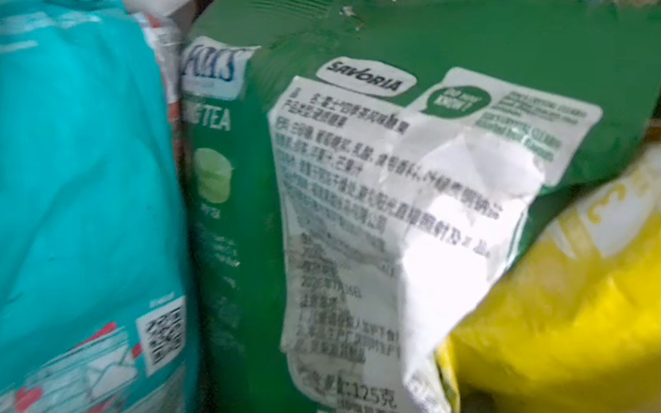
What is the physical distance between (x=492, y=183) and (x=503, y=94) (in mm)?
19

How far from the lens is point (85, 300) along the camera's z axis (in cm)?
12.0

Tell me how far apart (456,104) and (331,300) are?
45mm

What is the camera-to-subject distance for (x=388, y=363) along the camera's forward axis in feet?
0.348

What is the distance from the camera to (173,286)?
13.9 cm

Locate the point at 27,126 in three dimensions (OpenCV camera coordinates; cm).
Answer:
(-4.7, -1.3, 10.1)

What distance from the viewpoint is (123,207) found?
0.400 ft

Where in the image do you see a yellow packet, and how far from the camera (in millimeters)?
[630,272], 73 millimeters

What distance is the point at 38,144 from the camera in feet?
0.339

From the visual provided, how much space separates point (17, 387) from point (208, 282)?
0.041m

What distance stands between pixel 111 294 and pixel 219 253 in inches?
0.92

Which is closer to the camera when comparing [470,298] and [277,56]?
[470,298]

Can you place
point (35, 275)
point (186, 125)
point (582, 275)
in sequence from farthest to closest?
point (186, 125), point (35, 275), point (582, 275)

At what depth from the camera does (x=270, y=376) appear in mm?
137

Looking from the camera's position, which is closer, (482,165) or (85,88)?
(482,165)

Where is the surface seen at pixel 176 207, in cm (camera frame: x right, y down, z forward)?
(-3.3, -0.1, 13.8)

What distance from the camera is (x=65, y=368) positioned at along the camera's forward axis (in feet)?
0.402

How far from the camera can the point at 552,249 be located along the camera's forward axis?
0.259ft

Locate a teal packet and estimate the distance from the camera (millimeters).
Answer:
(28, 215), 104 millimeters

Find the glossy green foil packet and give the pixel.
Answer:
(342, 189)
